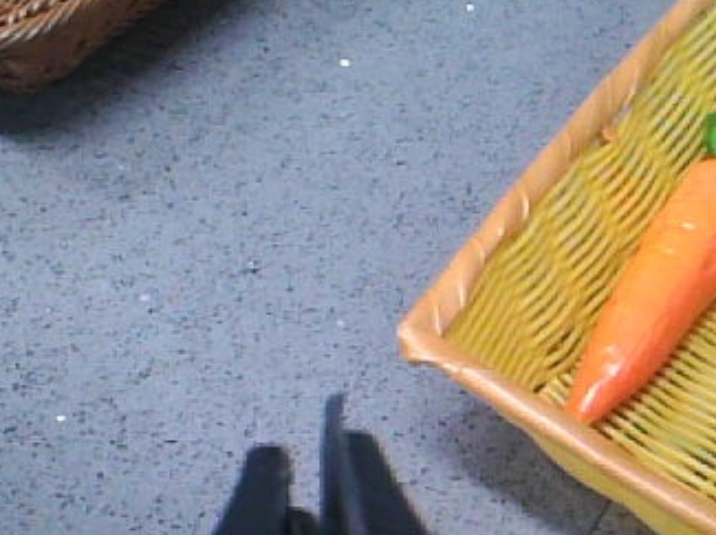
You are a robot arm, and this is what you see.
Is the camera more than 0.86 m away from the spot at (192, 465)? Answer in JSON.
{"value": false}
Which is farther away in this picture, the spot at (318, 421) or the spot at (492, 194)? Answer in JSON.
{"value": "spot at (492, 194)"}
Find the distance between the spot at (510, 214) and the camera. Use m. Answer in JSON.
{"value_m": 0.382}
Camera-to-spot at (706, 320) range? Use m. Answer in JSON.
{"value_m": 0.428}
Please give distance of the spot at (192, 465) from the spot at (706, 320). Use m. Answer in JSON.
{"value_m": 0.203}
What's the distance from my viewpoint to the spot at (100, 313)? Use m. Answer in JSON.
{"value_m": 0.427}
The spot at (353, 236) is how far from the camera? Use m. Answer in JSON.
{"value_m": 0.463}
